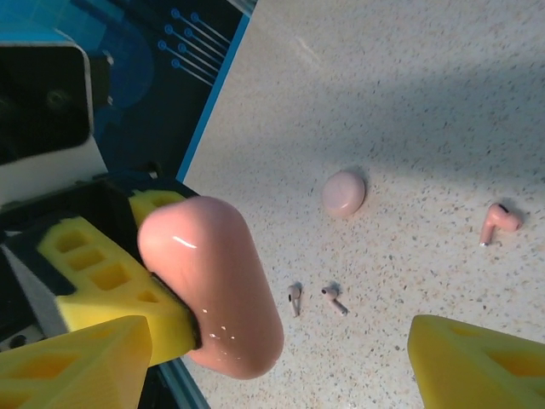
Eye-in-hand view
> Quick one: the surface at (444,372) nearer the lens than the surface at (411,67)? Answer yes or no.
yes
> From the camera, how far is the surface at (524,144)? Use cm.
about 24.2 centimeters
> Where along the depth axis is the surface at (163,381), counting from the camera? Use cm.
about 49.9 centimeters
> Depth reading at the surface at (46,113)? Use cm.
about 13.3 centimeters
